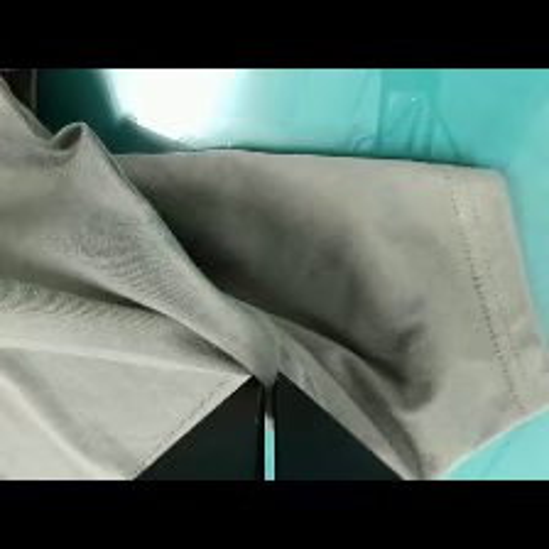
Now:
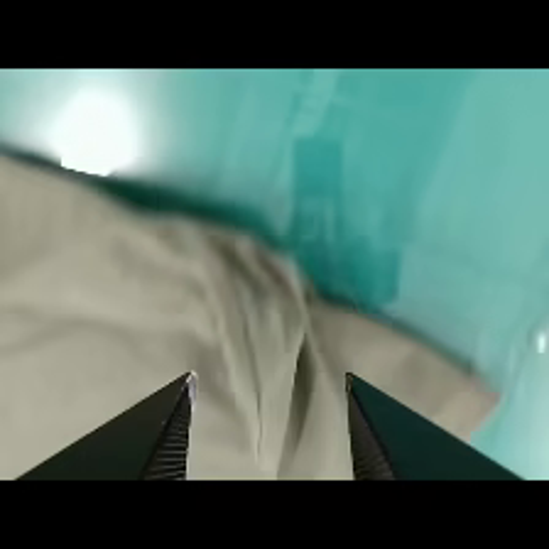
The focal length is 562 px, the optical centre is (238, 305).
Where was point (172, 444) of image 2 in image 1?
on the gripper
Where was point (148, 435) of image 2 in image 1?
on the gripper
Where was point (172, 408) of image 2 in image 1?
on the gripper
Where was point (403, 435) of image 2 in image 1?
on the gripper
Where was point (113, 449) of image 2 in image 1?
on the gripper
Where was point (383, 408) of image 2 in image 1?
on the gripper
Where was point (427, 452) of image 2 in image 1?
on the gripper
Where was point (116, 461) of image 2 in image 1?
on the gripper
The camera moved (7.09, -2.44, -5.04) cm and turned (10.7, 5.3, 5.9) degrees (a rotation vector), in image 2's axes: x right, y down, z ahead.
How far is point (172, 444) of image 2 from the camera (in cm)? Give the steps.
Match in image 1: it moves with the camera, so can't triangulate
Depth ~ 14.2 cm
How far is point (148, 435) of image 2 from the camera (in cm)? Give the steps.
Match in image 1: it moves with the camera, so can't triangulate
Depth ~ 12.4 cm
